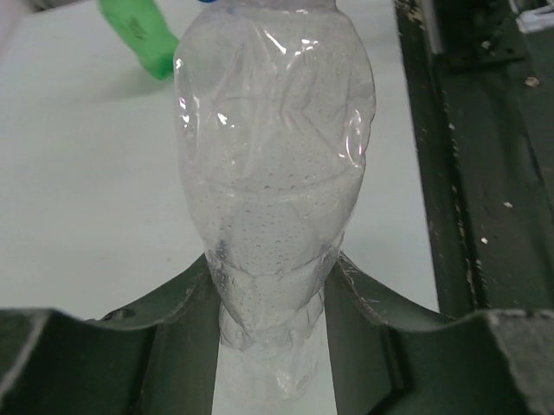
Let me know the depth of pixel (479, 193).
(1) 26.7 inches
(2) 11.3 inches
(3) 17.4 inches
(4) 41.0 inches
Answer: (2)
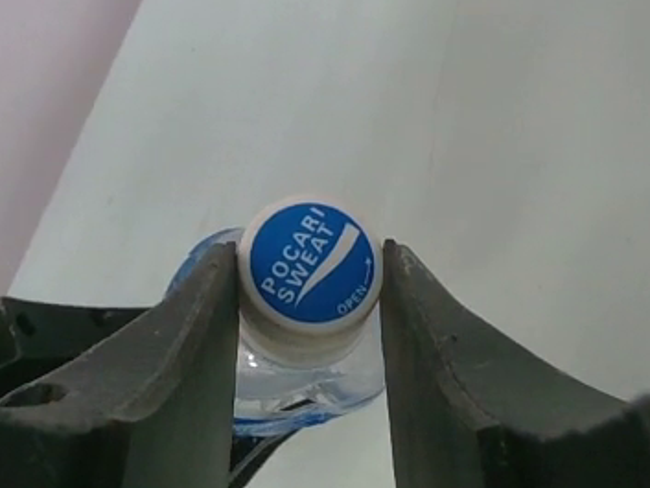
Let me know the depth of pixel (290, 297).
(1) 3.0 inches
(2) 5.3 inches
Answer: (2)
